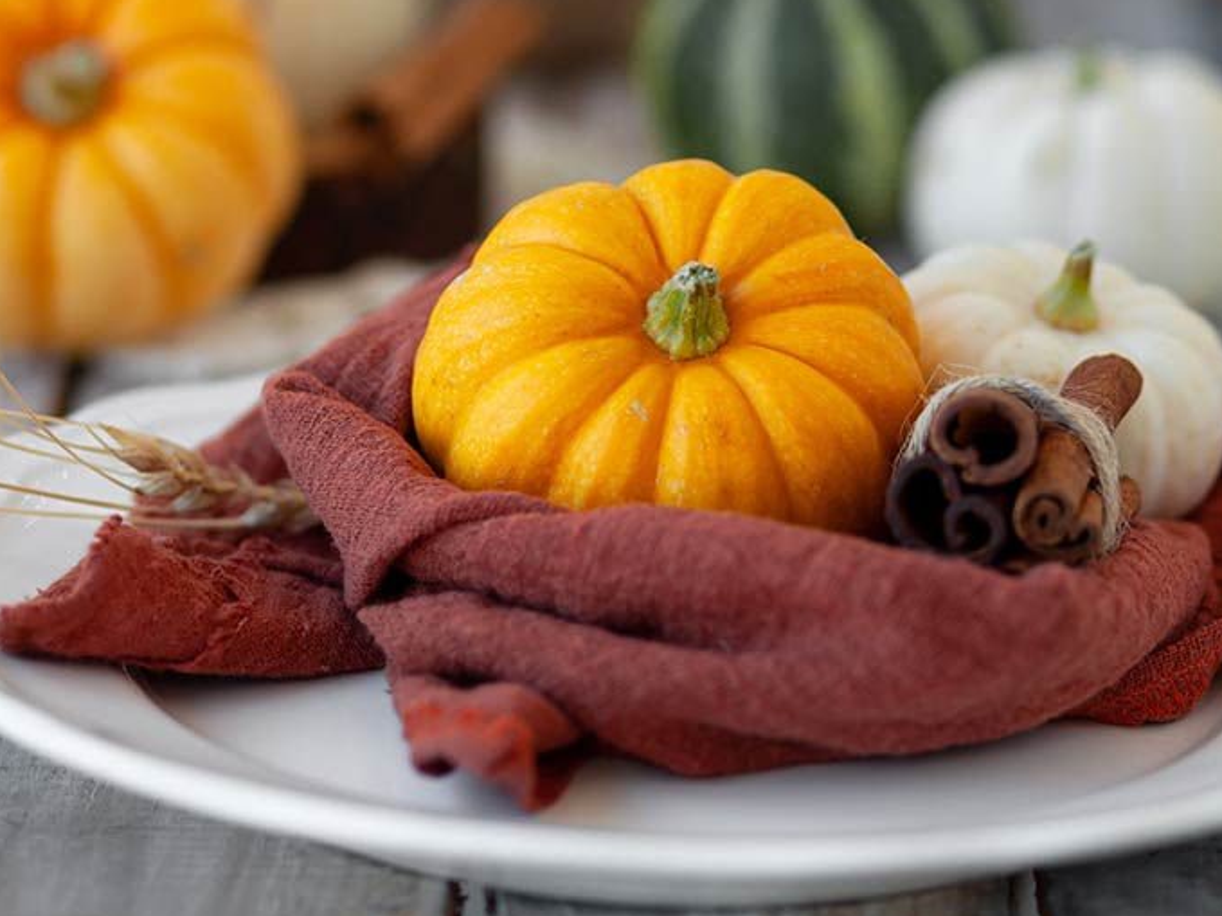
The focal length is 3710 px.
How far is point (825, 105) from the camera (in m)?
0.892
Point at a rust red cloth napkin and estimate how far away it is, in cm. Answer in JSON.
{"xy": [708, 594], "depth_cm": 57.4}
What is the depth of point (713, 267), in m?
0.609
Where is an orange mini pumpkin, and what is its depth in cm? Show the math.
Location: (675, 355)
Edge pixels: (418, 350), (920, 364)
Size in the image = sqrt((920 - 418)**2 + (364 - 350)**2) = 502 px
Actual size ~ 8.2 cm
Distance = focal length * actual size / size in the image = 3710 * 8.2 / 502 = 60.6 cm
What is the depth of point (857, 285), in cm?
61.6
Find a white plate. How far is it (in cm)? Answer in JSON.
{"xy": [657, 819], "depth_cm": 57.2}
